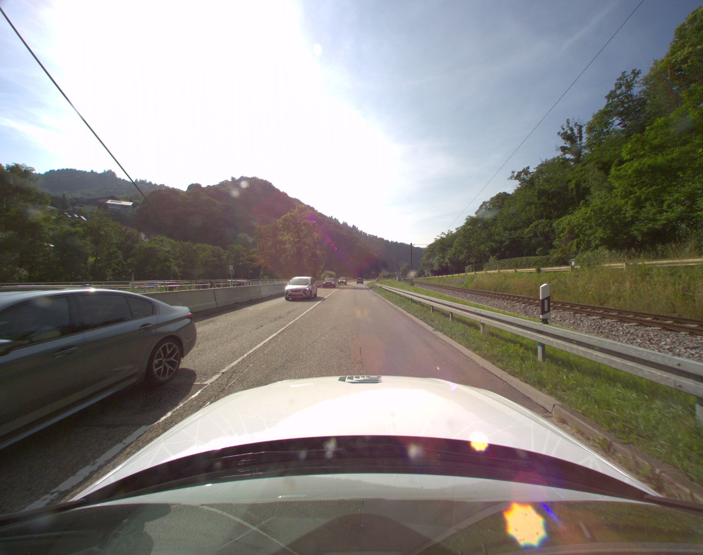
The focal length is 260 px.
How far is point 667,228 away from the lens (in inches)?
565

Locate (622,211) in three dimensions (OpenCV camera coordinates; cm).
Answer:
(1750, -420, 1727)

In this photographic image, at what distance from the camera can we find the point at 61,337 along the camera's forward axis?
268cm

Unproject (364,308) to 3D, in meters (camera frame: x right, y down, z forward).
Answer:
(0.43, 1.63, 13.28)

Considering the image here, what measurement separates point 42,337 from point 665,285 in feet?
55.8

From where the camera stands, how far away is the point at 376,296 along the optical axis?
21662 mm

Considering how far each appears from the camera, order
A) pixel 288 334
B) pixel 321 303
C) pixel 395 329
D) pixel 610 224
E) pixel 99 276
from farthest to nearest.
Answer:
pixel 99 276
pixel 610 224
pixel 321 303
pixel 395 329
pixel 288 334

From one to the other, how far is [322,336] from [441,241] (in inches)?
2747

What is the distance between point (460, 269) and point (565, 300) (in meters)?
47.3

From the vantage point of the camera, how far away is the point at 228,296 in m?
13.6

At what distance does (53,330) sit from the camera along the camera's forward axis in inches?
103

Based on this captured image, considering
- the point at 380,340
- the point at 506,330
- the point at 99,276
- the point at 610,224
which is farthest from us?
the point at 99,276

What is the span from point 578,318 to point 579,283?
7219mm

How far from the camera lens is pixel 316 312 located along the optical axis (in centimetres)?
1205

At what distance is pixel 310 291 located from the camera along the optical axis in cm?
1900

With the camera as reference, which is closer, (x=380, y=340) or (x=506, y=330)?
(x=506, y=330)

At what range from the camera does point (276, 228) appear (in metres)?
54.2

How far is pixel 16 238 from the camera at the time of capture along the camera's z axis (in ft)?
126

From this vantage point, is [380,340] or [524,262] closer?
[380,340]

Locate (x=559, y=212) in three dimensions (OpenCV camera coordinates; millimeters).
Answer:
(29747, -9269, 38612)

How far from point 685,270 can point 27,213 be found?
248 ft

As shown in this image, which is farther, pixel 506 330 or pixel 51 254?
pixel 51 254

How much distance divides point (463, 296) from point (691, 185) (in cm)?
1301
